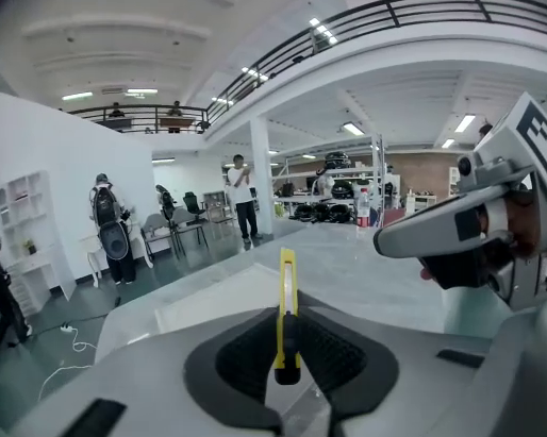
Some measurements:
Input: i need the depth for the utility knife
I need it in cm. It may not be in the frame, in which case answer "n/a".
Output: Close to 11 cm.
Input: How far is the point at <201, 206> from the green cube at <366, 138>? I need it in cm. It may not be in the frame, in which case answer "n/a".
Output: n/a
